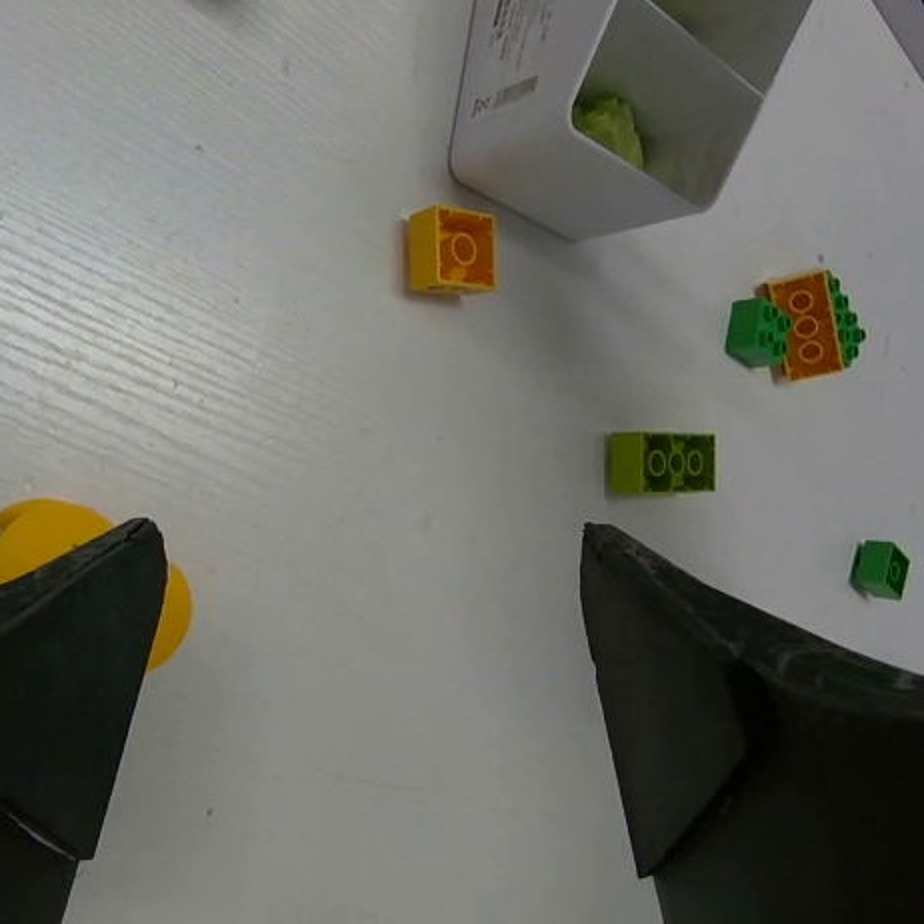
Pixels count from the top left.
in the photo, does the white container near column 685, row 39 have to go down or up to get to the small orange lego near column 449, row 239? Down.
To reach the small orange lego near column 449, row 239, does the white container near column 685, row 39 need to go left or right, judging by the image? Left.
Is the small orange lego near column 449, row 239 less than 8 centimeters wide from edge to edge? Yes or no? Yes.
